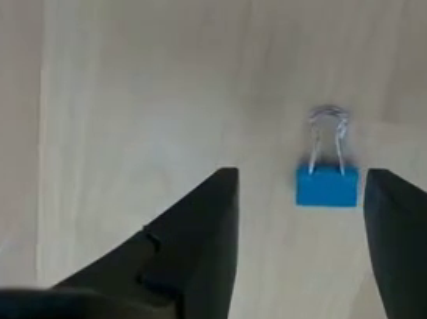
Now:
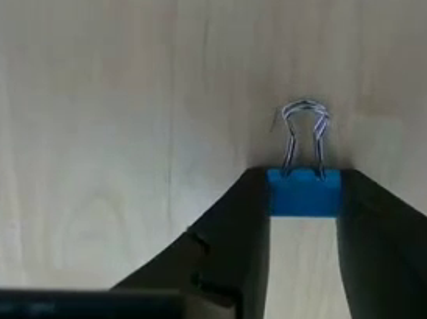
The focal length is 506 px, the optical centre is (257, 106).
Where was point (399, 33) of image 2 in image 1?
[425, 61]
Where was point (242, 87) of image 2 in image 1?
[291, 92]
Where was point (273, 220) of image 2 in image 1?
[298, 209]
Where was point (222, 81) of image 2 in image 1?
[275, 85]
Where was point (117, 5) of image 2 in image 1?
[201, 13]
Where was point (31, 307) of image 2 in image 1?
on the gripper
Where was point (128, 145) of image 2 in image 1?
[188, 130]
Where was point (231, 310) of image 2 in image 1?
on the gripper
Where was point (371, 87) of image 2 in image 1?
[397, 103]
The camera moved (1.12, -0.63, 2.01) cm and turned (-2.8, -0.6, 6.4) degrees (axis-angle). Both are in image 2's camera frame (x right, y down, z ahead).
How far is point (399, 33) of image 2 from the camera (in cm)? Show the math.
Same point in image 1: (425, 61)
Lens distortion: small
With the camera's turn undone = (425, 61) rotated by (2.8, 0.6, -6.4) degrees = (424, 17)
Shift in x = 424 − 399 = 25 px
Pixels from centre = 424 − 257 = 167 px
Depth = (focal length × move right − pixels from centre × move ahead) / shift = (506 × 1.12 − 167 × 2.01) / 25 = (566.72 − 335.67) / 25 = 231.05 / 25 = 9.2 cm
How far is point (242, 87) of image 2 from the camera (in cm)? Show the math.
Same point in image 1: (291, 92)
Lens distortion: small
With the camera's turn undone = (291, 92) rotated by (2.8, 0.6, -6.4) degrees = (293, 63)
Shift in x = 293 − 242 = 51 px
Pixels from centre = 293 − 257 = 36 px
Depth = (focal length × move right − pixels from centre × move ahead) / shift = (506 × 1.12 − 36 × 2.01) / 51 = (566.72 − 72.36) / 51 = 494.36 / 51 = 9.7 cm
